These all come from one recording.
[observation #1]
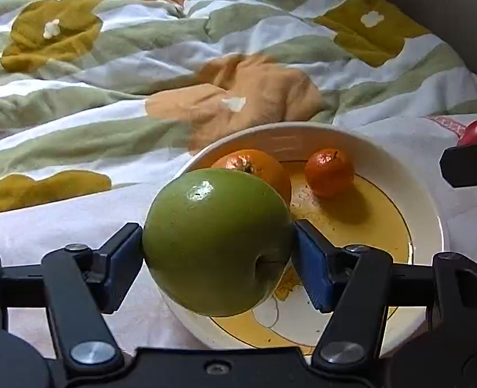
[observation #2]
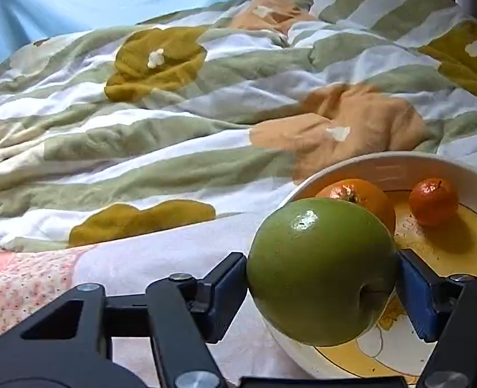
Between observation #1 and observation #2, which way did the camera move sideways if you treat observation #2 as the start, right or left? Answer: Right.
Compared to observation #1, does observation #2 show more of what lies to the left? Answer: Yes.
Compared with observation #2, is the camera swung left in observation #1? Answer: No.
